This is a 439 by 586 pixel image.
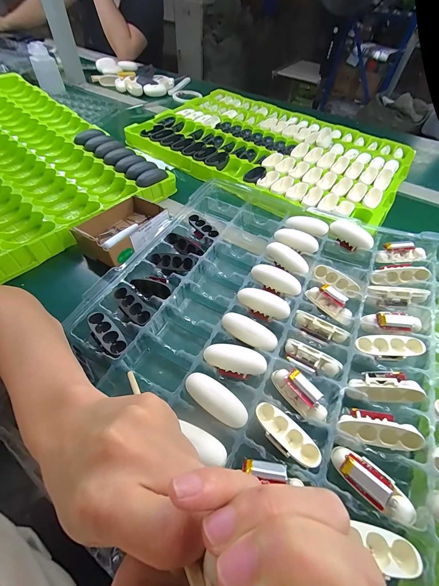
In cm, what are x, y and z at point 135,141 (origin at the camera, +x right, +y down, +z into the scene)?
(-19.3, -34.8, 59.4)

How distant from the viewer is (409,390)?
9.50 inches

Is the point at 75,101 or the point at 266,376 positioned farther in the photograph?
the point at 75,101

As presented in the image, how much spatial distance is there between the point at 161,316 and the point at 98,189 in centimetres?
30.7

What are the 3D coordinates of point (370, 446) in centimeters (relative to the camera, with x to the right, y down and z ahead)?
(13.6, 13.8, 23.2)

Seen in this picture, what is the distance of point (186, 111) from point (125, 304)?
2.063ft

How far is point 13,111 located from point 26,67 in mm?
335

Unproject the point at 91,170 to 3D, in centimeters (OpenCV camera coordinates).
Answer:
(-24.5, -23.5, 49.4)

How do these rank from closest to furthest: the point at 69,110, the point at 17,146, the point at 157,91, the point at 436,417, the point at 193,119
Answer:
the point at 436,417
the point at 17,146
the point at 69,110
the point at 193,119
the point at 157,91

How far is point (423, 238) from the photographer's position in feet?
1.223

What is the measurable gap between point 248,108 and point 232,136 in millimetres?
199

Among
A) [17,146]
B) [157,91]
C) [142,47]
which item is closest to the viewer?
[17,146]

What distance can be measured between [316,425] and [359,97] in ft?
8.401

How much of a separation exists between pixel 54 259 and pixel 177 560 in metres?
0.397

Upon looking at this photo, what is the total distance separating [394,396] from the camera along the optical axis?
253 mm

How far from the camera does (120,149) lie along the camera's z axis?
495 millimetres

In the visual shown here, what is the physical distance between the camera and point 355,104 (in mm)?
1959

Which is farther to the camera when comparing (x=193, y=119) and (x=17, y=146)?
(x=193, y=119)

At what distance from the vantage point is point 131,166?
471 mm

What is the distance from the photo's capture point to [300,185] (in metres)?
0.506

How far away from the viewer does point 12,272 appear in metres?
0.343

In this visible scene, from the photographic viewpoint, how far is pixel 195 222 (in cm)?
41.3
